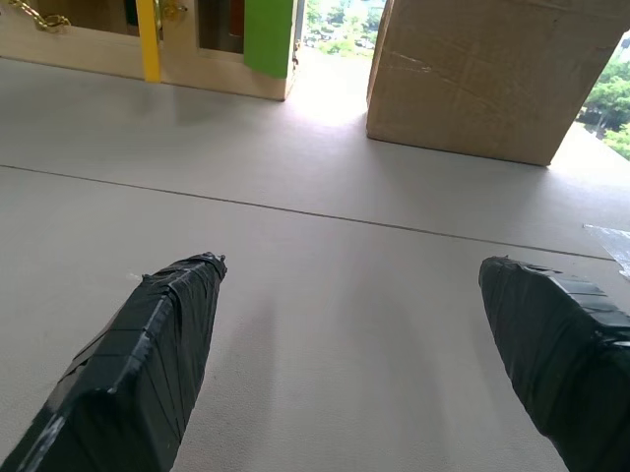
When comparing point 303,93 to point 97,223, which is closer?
point 97,223

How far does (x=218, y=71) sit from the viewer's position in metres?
0.327

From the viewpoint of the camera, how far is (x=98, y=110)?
282 millimetres

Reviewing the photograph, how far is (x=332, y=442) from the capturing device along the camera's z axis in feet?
0.362

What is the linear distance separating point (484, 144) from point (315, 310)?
220mm

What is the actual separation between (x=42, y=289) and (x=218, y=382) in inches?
3.04

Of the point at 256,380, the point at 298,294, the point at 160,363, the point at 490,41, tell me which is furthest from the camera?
the point at 490,41

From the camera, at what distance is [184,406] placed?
0.073 metres

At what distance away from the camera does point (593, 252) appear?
21.5 cm

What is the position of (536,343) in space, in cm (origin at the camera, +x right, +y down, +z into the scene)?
(4.4, 2.1, 7.5)

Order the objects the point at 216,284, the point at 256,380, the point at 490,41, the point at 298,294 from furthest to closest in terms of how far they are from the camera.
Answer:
the point at 490,41 > the point at 298,294 > the point at 256,380 > the point at 216,284

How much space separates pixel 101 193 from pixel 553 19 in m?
0.285

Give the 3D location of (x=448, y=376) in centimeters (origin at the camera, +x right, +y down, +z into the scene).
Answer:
(4.7, 4.8, 13.2)

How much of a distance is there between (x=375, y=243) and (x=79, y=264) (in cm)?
13.1

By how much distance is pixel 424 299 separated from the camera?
0.162 meters

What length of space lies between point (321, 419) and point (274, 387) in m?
0.017

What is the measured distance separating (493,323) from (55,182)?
213mm

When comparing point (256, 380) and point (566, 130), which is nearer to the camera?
point (256, 380)

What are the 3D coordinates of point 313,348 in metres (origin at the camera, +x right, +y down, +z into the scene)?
(0.001, 0.040, 0.136)

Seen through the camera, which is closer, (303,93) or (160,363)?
(160,363)

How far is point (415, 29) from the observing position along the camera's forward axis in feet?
0.824

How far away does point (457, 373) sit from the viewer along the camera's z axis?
5.23 inches

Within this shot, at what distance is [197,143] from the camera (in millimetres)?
261
